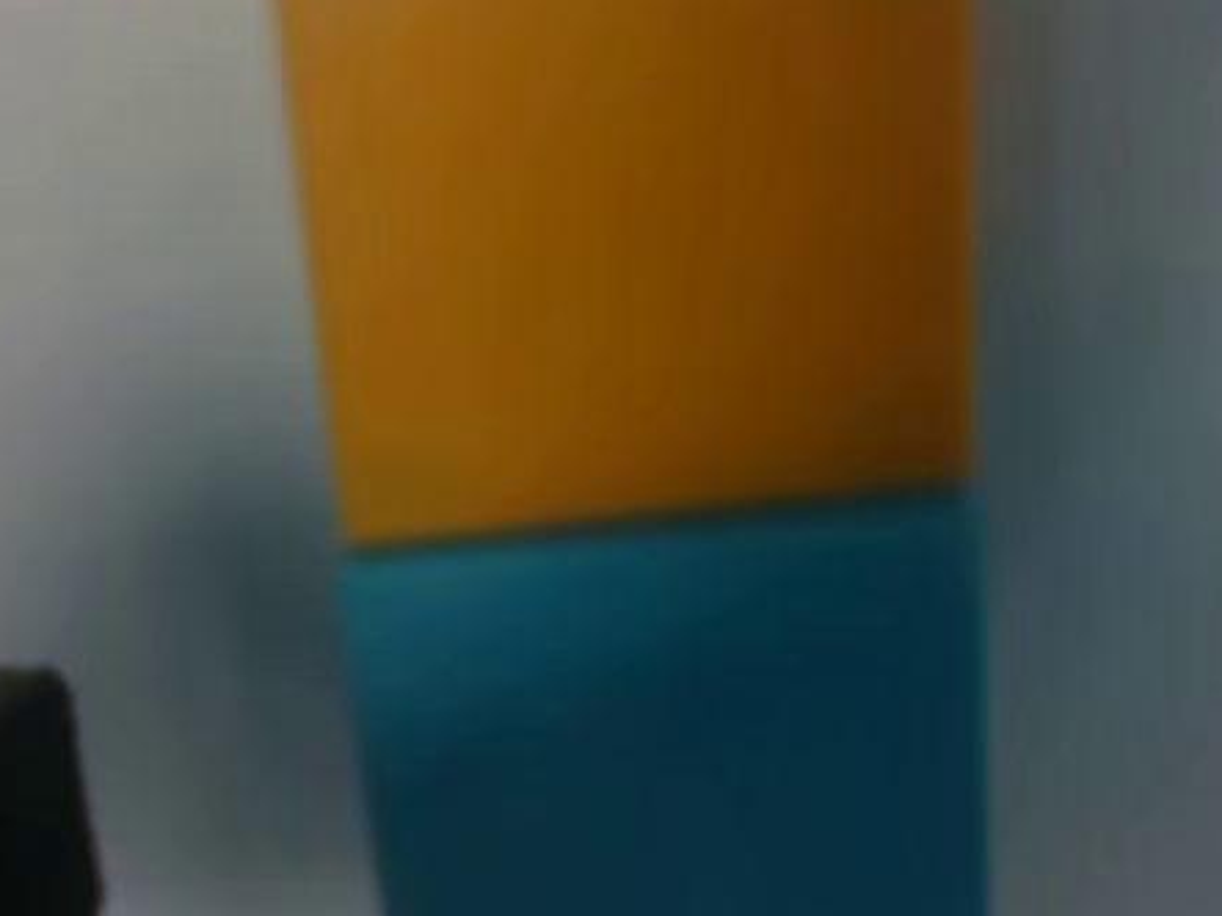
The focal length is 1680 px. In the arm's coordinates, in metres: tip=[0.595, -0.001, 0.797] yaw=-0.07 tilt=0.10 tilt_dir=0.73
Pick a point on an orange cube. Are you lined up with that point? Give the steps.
Orange cube: pixel (622, 166)
Where the gripper would land: (674, 719)
Offset right in the image ~ -0.004 m
Offset up in the image ~ 0.040 m
Image right, in the arm's axes = (cos(yaw), sin(yaw)) = (cos(-0.07), sin(-0.07)) = (0.998, -0.070)
Image up, in the arm's axes = (-sin(yaw), cos(yaw)) = (0.070, 0.998)
Move = offset right * image right + offset up * image up = -0.004 * (0.998, -0.070) + 0.040 * (0.070, 0.998) = (-0.001, 0.040) m
Target = tip + move = (0.595, -0.001) + (-0.001, 0.040) = (0.594, 0.039) m
Length of the move = sqrt((-0.001)**2 + 0.040**2) = 0.040 m
Lined up (within 0.02 m)? 0.040 >= 0.02, so no
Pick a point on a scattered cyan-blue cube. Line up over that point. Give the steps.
Scattered cyan-blue cube: pixel (663, 729)
Where the gripper would land: (674, 719)
Offset right in the image ~ 0.000 m
Offset up in the image ~ -0.001 m
Image right, in the arm's axes = (cos(yaw), sin(yaw)) = (cos(-0.07), sin(-0.07)) = (0.998, -0.070)
Image up, in the arm's axes = (-sin(yaw), cos(yaw)) = (0.070, 0.998)
Move = offset right * image right + offset up * image up = 0.000 * (0.998, -0.070) + (-0.001) * (0.070, 0.998) = (0.000, -0.001) m
Target = tip + move = (0.595, -0.001) + (0.000, -0.001) = (0.595, -0.002) m
Length of the move = sqrt(0.000**2 + (-0.001)**2) = 0.001 m
Already lined up (within 0.02 m)? 0.001 < 0.02, so yes
